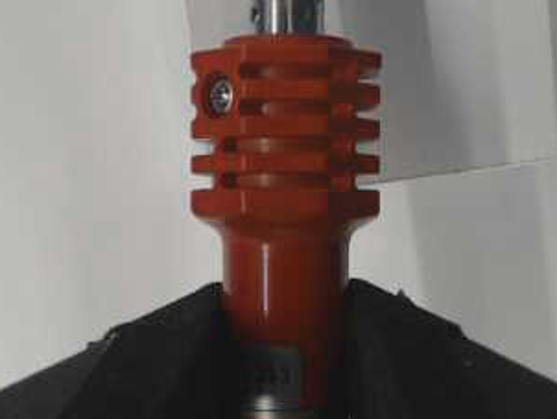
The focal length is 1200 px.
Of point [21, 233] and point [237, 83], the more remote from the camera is point [21, 233].
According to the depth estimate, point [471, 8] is 0.181 metres from the camera.
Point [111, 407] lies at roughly 0.101 metres from the camera.
